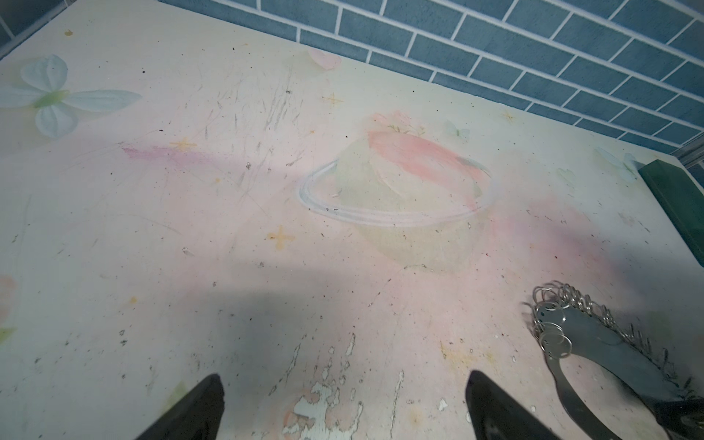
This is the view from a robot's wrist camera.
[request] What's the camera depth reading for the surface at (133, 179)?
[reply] The depth is 22 cm.
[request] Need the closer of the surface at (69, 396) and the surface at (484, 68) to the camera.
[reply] I'd say the surface at (69, 396).
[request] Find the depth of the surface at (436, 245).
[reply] 26 cm or so.
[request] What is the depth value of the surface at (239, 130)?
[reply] Its depth is about 27 cm.
